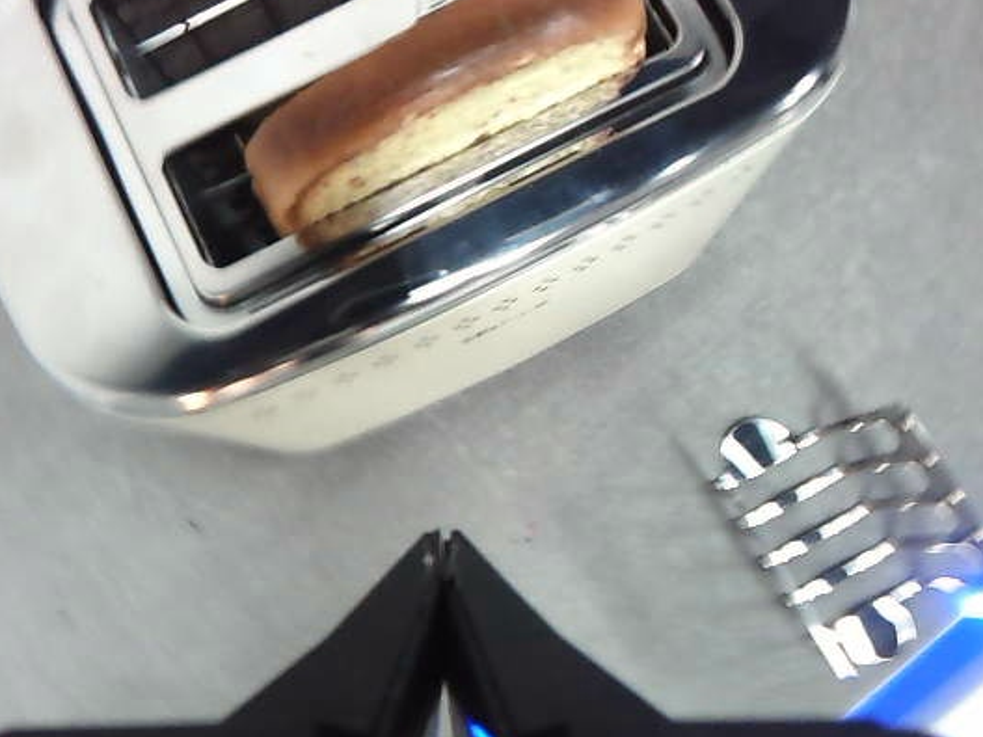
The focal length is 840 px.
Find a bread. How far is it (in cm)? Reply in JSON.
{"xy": [529, 43], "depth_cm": 19.1}
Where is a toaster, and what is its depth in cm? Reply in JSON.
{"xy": [107, 71], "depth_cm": 23.2}
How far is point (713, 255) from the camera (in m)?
0.39
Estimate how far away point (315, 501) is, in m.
0.40
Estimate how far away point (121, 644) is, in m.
0.40
